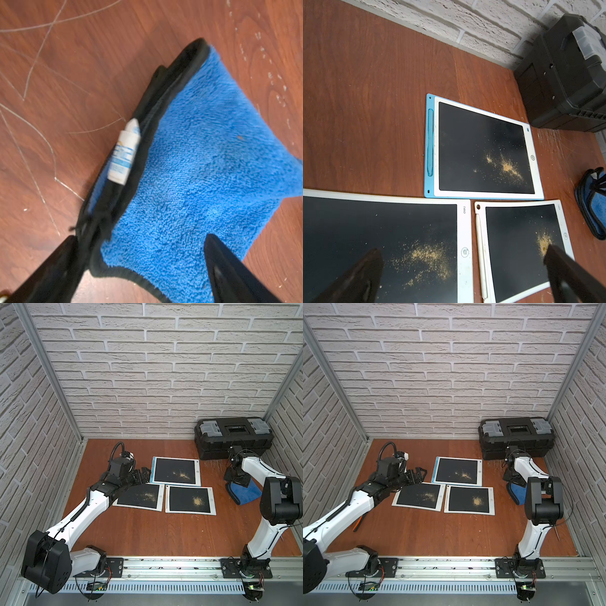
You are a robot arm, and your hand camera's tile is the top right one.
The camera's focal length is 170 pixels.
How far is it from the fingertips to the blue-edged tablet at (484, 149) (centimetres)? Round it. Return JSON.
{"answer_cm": 27}
